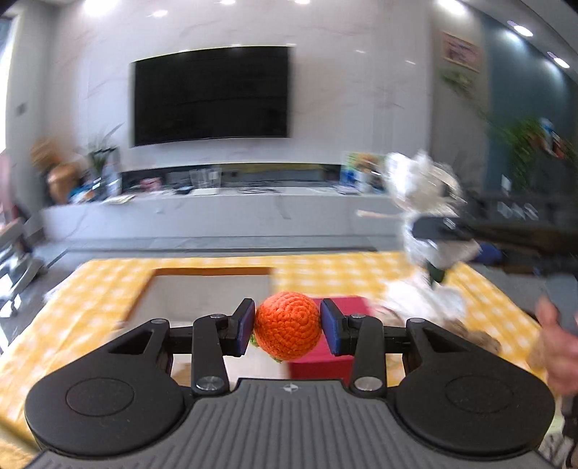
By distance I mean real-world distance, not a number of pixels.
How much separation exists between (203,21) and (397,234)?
7.228 ft

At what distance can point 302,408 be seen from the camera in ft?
0.176

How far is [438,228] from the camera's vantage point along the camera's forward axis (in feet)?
0.504

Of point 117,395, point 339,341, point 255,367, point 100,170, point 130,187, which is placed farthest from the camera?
point 130,187

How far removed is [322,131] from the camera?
1858 mm

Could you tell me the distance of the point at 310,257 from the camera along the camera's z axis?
2.344 ft

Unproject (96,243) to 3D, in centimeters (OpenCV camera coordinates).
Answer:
(-148.6, 2.6, 168.2)

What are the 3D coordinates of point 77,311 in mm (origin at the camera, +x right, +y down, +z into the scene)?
(-459, 153, 432)

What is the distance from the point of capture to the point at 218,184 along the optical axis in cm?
189.7

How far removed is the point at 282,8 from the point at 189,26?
0.707m

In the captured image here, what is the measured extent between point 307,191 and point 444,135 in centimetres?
132.7

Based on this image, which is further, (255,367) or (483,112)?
(483,112)

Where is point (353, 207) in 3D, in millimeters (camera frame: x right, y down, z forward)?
(441, -225, 1842)

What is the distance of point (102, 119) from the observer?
1.617 meters

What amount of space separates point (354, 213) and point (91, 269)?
1.630m

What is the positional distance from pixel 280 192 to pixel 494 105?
226.0 centimetres

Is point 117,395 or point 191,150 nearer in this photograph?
point 117,395

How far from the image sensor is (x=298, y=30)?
1527mm

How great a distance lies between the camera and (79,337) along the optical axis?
36.7 centimetres

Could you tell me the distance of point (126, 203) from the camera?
168.1 cm

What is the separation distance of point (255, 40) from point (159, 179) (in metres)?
1.277

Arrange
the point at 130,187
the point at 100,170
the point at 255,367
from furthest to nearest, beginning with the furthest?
1. the point at 130,187
2. the point at 100,170
3. the point at 255,367
